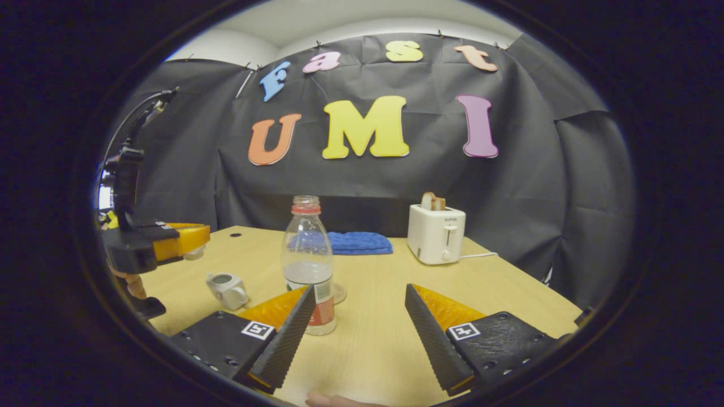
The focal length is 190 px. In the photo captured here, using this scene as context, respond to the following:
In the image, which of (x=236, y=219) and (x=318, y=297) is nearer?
(x=318, y=297)

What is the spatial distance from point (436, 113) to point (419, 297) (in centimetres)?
73.5

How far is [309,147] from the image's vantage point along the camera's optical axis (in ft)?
2.532

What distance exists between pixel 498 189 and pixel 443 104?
0.445 m

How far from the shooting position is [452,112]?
1.838 ft

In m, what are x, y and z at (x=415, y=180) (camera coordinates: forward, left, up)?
(0.659, -0.196, 0.115)

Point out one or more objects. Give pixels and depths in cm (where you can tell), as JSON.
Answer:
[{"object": "small white teapot", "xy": [228, 289], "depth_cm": 19.3}, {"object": "lid", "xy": [195, 254]}, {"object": "clear water bottle", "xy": [308, 265]}, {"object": "wooden table", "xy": [373, 350]}]

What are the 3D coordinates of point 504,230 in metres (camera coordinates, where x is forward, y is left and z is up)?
(0.556, -0.564, -0.103)

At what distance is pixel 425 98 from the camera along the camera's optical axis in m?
0.597

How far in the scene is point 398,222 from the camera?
0.722 meters

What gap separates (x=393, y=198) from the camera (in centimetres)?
69.4

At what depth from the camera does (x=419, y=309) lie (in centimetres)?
10.3

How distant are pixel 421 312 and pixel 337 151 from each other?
740 mm

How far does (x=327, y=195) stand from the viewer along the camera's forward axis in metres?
0.757

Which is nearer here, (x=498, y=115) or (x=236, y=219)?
(x=498, y=115)

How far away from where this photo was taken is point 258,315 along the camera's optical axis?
80mm

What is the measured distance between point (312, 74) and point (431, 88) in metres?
0.677
